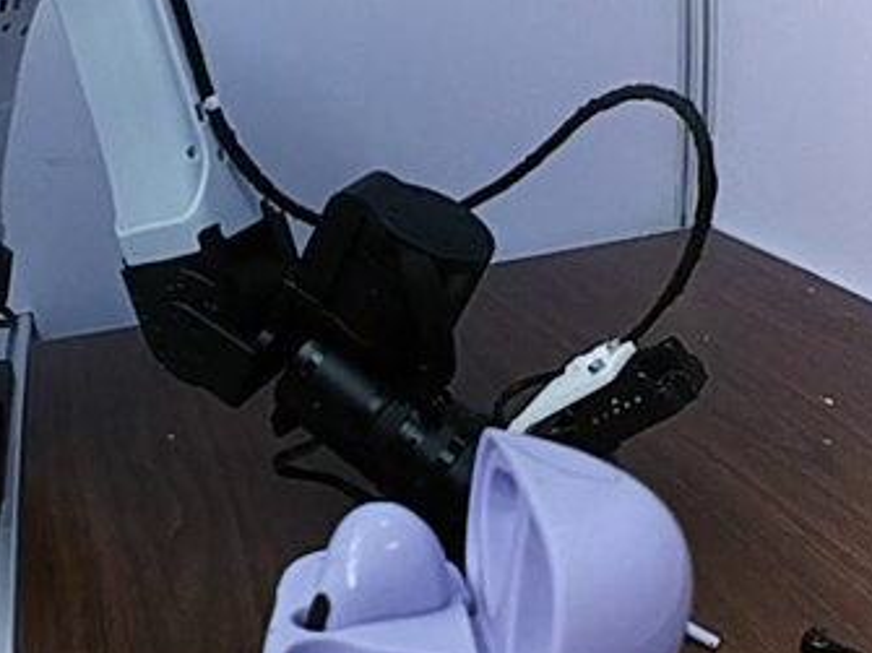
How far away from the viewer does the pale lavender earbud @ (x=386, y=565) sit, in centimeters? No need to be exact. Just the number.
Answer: 8
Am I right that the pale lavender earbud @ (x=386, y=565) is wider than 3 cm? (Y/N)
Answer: N.
